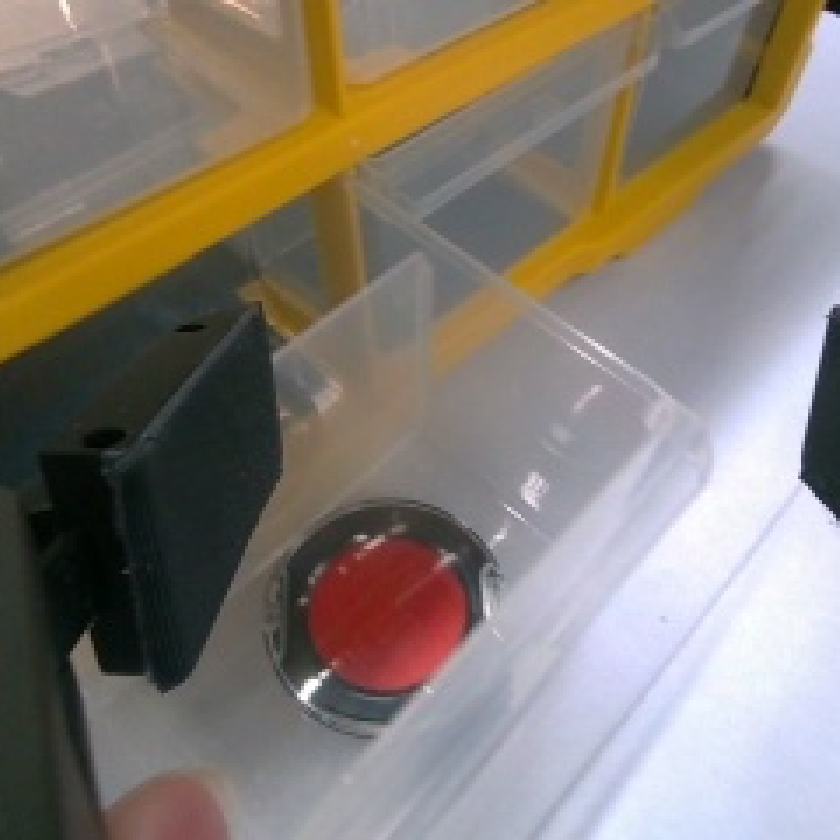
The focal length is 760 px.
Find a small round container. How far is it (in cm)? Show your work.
Pixel: (383, 593)
Opposite edges: (290, 688), (451, 518)
Size in pixels = √((451 − 290)² + (688 − 518)²) = 234 px
Physical size ≈ 5.9 cm
Depth = focal length × physical size / size in pixels = 760 × 5.9 / 234 = 19.2 cm
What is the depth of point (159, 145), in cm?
14.6
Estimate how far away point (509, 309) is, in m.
0.17
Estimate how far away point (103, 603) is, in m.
0.08
